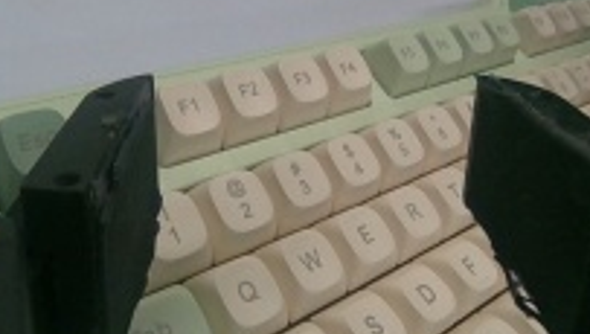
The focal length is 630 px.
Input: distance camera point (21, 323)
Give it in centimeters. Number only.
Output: 5
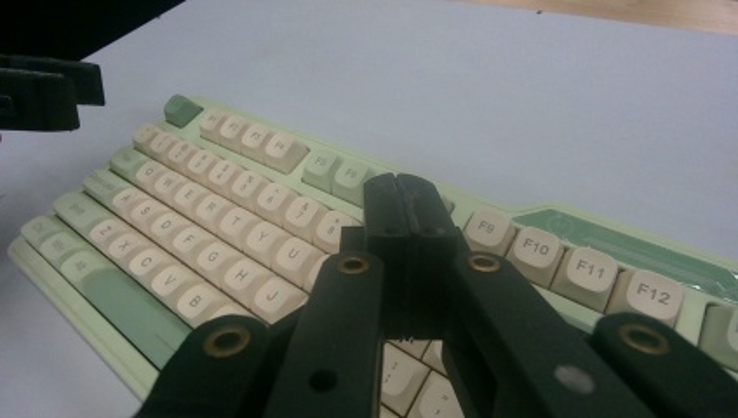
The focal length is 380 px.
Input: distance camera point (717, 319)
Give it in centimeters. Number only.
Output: 12
